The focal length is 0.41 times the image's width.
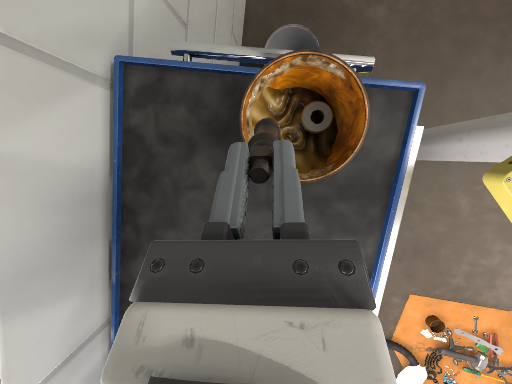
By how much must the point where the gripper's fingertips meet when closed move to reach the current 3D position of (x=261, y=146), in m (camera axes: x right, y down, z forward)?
(0.000, -0.004, 0.001)

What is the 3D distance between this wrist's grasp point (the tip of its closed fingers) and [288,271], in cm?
7.9

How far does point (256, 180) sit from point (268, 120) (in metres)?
0.090

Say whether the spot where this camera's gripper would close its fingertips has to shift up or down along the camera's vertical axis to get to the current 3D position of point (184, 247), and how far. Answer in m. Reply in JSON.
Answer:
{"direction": "down", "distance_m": 0.041}

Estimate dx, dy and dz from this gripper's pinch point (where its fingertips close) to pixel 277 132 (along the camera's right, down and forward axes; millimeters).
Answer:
(15, -27, 56)

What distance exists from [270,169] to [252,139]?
0.106ft

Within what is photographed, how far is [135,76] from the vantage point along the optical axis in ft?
1.158

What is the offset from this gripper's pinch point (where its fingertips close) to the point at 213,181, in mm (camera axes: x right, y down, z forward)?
(-74, 6, 238)

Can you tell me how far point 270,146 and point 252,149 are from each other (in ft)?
0.036

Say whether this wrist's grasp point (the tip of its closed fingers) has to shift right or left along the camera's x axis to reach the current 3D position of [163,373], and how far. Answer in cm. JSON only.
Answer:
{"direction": "left", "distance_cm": 2.5}

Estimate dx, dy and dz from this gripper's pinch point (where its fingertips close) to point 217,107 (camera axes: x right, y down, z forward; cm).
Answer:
(-6.4, -10.9, 21.8)

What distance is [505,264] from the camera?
124.7cm

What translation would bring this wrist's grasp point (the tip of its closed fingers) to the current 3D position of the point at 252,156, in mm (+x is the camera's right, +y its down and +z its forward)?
(-5, 4, -11)

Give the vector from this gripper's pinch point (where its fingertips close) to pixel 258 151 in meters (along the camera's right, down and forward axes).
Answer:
(-0.002, 0.001, -0.006)

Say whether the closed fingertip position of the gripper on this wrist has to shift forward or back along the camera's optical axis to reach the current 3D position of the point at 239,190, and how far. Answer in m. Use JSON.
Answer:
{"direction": "back", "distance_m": 0.028}

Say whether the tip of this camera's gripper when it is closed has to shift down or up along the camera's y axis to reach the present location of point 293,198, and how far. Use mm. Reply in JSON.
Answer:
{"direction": "down", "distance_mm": 26}

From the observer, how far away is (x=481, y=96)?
44.52 inches

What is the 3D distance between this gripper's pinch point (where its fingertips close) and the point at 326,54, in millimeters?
177

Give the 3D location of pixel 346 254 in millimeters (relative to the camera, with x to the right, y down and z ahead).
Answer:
(27, 19, 66)

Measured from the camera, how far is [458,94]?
3.743 ft
